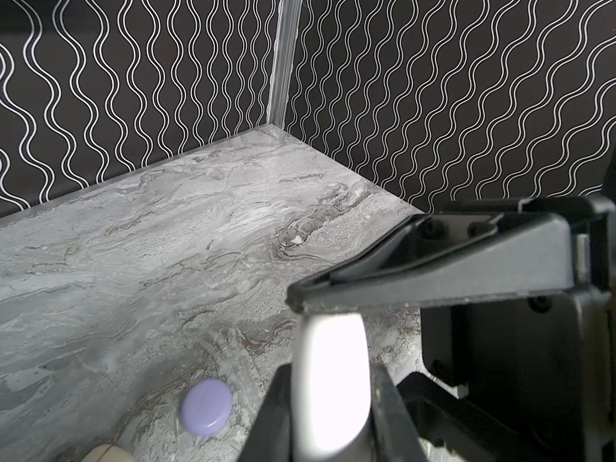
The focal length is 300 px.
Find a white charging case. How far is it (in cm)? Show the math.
Location: (333, 368)
Edges: (290, 405), (370, 405)
Size in the image = 370 - 290 = 80 px
True size ≈ 1.9 cm
Distance = focal length × true size / size in the image = 300 × 1.9 / 80 = 7.1 cm
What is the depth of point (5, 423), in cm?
27.6
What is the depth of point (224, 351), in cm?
37.2
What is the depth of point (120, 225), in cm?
46.7
